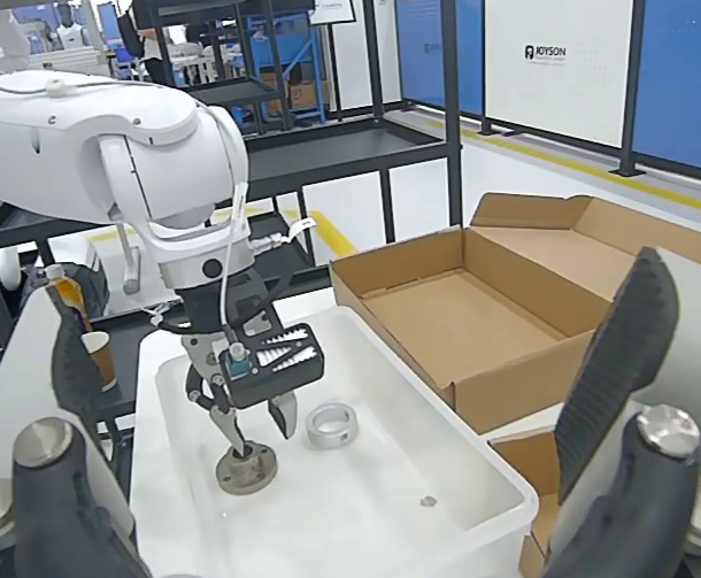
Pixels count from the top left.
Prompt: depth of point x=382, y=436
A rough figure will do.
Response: 52 centimeters

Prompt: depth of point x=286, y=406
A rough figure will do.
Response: 49 centimeters

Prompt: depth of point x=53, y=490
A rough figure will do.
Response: 8 centimeters

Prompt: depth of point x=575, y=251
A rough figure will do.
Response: 77 centimeters

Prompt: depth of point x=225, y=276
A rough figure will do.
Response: 42 centimeters

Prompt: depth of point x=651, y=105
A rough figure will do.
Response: 271 centimeters

